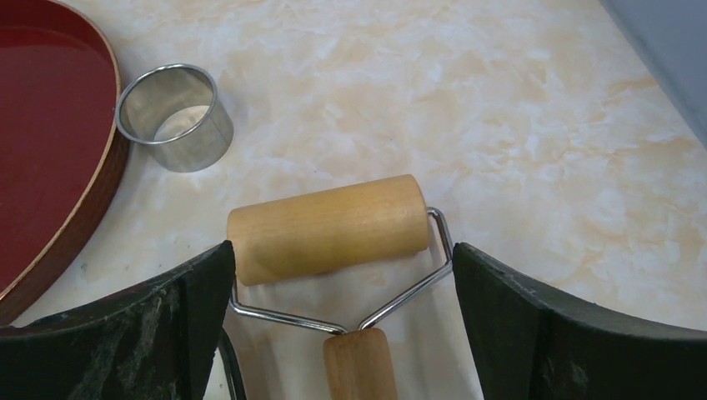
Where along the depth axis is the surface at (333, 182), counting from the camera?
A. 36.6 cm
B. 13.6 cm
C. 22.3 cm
C
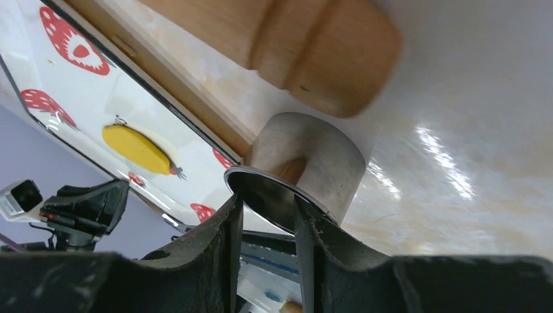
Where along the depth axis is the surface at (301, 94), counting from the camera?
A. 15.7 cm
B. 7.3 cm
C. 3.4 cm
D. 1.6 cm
B
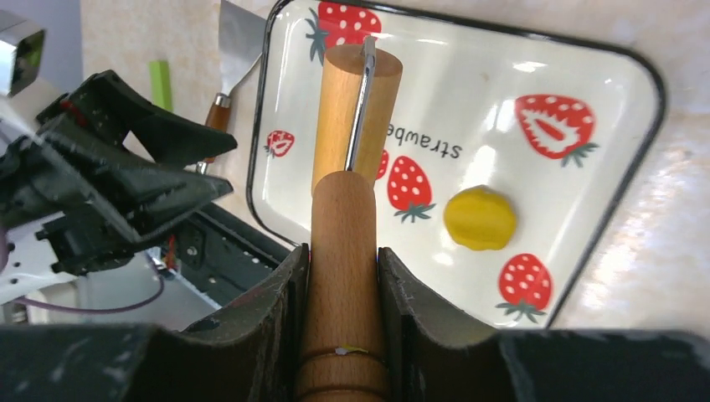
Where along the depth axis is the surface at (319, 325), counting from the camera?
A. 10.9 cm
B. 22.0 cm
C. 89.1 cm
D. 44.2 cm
A
